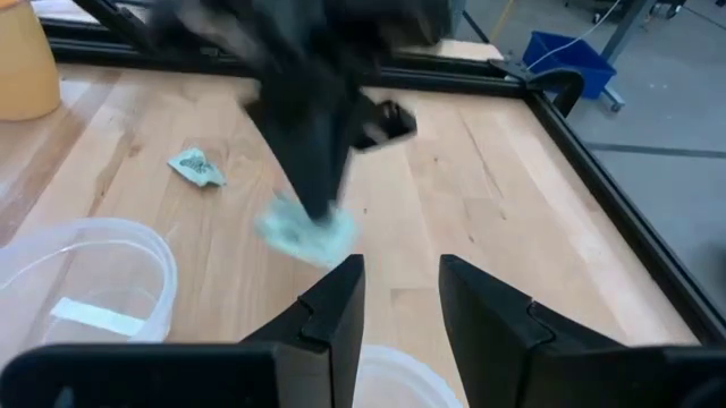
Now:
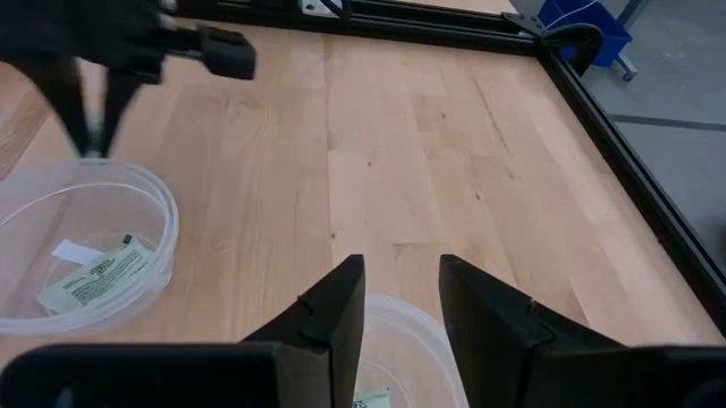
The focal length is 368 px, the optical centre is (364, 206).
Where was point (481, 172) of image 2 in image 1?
[474, 215]
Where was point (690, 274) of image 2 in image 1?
[686, 311]
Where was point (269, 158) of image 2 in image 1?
[267, 207]
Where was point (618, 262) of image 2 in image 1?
[614, 300]
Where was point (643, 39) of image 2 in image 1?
[627, 72]
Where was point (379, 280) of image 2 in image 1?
[376, 328]
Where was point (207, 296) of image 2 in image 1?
hidden
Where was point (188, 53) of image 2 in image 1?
moved
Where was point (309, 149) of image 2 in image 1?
hidden
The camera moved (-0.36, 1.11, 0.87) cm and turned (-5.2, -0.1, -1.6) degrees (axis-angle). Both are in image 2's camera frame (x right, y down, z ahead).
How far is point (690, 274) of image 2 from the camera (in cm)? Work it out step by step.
Same point in image 1: (686, 311)
Lens distortion: small
With the camera's turn undone = (686, 311) rotated by (5.2, 0.1, 1.6) degrees = (677, 285)
Disparity in x = 677 - 690 = -13 px
Pixels from centre = 677 - 364 = 313 px
Depth = (focal length · move right - pixels from centre · move ahead) / disparity = (368 · (-0.36) - 313 · 0.87) / (-13) = (-132.48 - 272.31) / (-13) = -404.79 / (-13) = 31.1 cm
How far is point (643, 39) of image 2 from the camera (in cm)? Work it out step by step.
Same point in image 1: (627, 72)
Lens distortion: small
With the camera's turn undone = (627, 72) rotated by (5.2, 0.1, 1.6) degrees = (642, 40)
Disparity in x = 642 - 643 = -1 px, too small to triangulate
Estimated depth ≈ 271.7 cm
